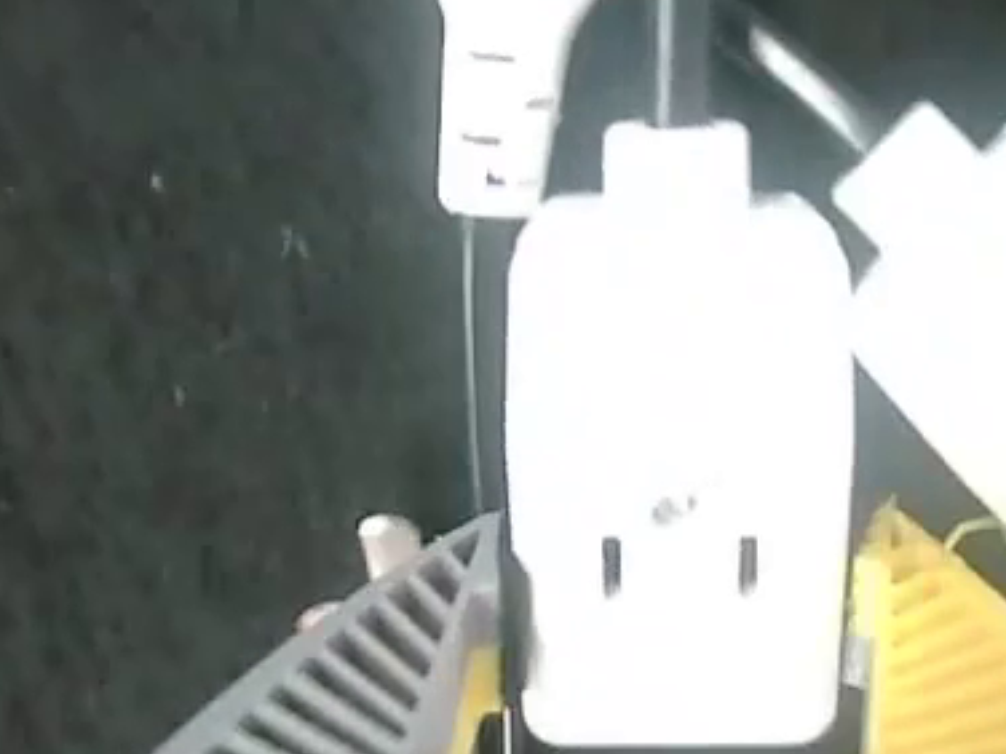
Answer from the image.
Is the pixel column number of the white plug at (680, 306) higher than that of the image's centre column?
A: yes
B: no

A

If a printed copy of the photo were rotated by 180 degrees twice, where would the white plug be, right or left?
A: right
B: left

A

